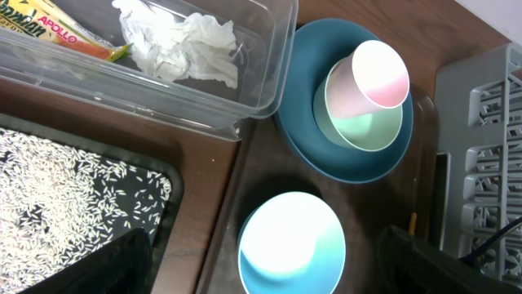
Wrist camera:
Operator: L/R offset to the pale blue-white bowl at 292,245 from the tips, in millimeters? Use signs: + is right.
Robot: 34
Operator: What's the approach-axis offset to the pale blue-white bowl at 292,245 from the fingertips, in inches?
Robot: 6.2
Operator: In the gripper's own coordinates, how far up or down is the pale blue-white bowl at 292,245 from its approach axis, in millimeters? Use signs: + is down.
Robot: 166
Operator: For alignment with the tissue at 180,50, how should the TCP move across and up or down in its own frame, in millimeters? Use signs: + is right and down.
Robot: (-83, -43)
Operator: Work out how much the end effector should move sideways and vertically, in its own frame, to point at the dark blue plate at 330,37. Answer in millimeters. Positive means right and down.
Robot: (87, -50)
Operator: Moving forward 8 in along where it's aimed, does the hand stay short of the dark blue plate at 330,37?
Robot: Yep
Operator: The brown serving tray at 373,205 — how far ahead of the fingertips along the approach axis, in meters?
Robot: 0.224
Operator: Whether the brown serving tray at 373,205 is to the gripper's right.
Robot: Yep
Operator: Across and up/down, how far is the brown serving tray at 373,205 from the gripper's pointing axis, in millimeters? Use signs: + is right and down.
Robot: (154, 162)
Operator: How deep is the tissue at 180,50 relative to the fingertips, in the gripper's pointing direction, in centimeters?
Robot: 21.1
